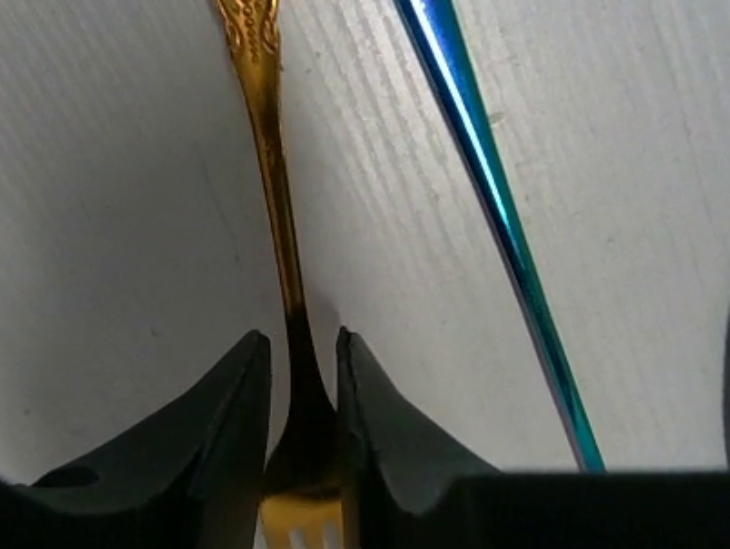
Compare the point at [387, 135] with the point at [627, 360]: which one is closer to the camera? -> point at [387, 135]
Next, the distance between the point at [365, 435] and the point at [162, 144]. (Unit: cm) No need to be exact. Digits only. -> 8
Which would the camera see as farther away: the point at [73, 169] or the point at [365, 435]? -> point at [73, 169]
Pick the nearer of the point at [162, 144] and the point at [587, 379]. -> point at [162, 144]
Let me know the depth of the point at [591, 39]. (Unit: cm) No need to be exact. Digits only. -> 15
